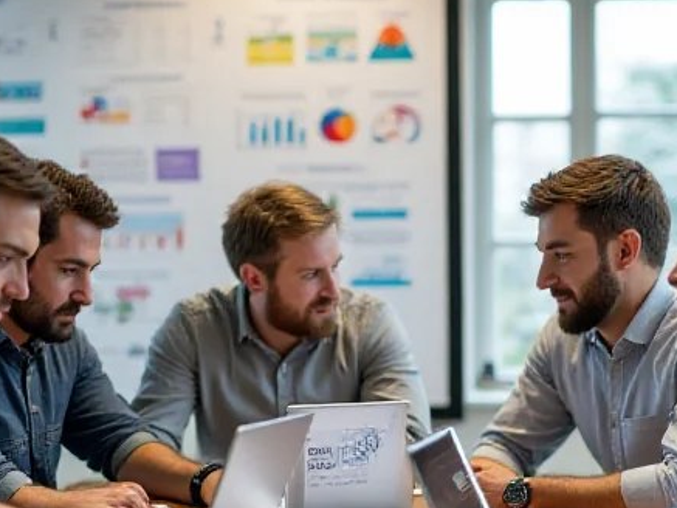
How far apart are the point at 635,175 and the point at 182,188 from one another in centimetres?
228

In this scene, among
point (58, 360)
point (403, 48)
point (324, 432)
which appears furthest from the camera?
point (403, 48)

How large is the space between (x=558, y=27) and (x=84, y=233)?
255 cm

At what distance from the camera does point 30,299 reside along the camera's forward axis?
2.94 m

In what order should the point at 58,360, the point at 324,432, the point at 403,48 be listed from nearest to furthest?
the point at 324,432
the point at 58,360
the point at 403,48

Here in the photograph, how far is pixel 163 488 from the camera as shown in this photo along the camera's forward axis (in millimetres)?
2913

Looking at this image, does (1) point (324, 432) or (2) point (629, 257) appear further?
(2) point (629, 257)

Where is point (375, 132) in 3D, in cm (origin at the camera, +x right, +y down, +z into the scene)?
(13, -41, 502)

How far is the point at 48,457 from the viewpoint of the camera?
307 centimetres

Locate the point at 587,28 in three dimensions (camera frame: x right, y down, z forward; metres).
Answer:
(0.86, -0.78, 5.14)

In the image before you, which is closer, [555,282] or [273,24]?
[555,282]

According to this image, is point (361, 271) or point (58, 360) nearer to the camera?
point (58, 360)

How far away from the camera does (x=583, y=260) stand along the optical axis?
3114mm

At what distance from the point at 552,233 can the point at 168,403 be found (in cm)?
98

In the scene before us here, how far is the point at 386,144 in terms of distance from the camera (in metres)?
5.02

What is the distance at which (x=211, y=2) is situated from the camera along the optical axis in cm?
511

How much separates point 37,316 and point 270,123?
7.30 ft

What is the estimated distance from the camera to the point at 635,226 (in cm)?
312

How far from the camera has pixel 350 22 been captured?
5.04 meters

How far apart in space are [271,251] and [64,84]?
1.97m

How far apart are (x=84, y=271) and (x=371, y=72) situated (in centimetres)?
215

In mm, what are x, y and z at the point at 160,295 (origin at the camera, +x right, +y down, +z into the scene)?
(-612, 141, 5099)

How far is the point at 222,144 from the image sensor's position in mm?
5089
